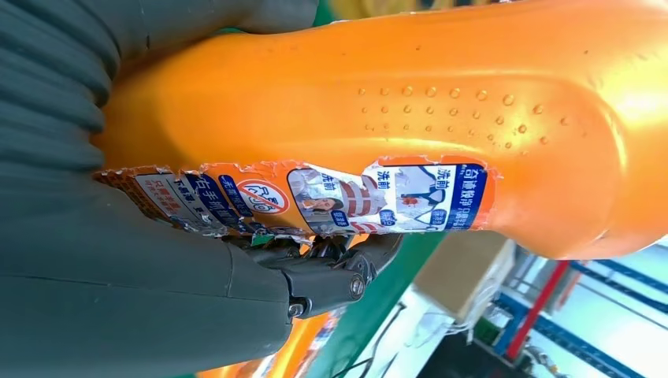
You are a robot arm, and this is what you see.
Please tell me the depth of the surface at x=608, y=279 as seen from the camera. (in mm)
Approx. 2149 mm

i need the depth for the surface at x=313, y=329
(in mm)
Approx. 424 mm

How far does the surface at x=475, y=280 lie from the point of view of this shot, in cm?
Approx. 72.0 cm

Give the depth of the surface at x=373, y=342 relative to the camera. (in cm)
Approx. 73.8 cm

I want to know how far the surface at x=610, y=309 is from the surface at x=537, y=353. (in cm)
Approx. 182.0 cm

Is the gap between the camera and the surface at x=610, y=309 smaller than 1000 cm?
Yes

